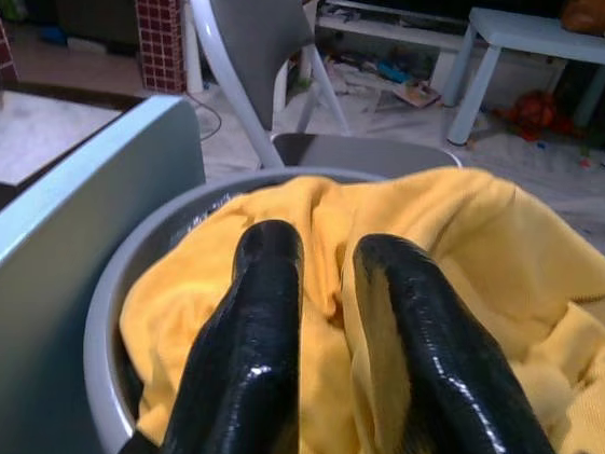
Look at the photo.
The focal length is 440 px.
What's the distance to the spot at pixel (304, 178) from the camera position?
About 30.1 cm

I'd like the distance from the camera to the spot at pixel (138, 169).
About 35.3 cm

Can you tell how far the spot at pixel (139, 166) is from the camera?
About 35.2 cm

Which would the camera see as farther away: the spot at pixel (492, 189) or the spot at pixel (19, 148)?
The spot at pixel (19, 148)

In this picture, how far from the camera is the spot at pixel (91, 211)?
About 29.5 cm

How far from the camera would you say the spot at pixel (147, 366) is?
About 25.3 cm

